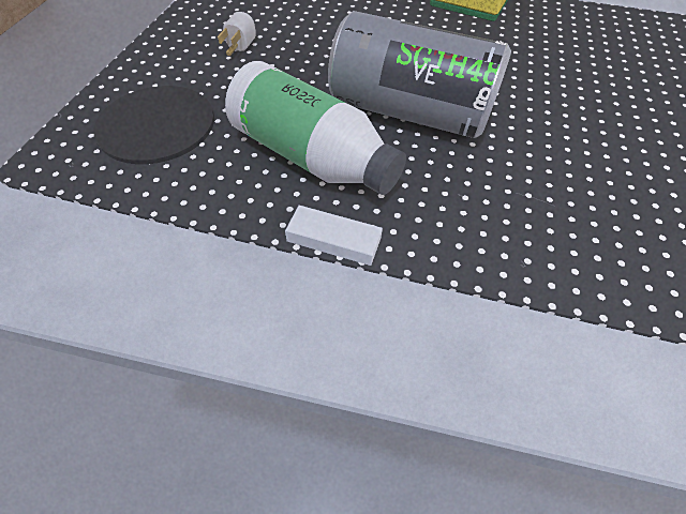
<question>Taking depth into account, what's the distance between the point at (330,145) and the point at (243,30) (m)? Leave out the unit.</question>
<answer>0.196</answer>
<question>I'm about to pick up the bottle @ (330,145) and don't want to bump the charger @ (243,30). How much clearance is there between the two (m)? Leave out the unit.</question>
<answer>0.083</answer>
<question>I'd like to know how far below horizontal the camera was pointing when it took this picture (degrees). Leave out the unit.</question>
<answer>56</answer>
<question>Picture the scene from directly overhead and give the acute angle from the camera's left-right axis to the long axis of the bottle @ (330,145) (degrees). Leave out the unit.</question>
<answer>38</answer>
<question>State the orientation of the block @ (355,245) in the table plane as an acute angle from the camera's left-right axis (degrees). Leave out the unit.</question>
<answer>19</answer>
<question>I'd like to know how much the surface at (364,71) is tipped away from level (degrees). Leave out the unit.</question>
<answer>67</answer>
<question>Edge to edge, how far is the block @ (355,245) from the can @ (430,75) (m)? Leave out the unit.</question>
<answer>0.102</answer>
